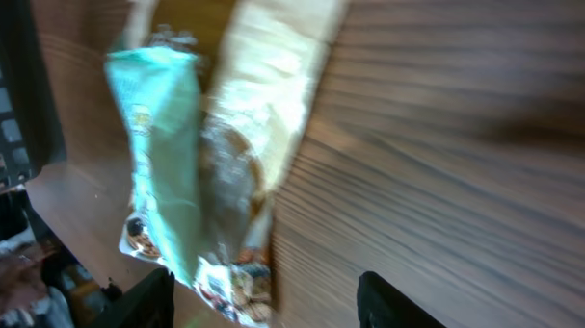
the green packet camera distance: 0.13 m
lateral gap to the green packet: left: 0.05 m
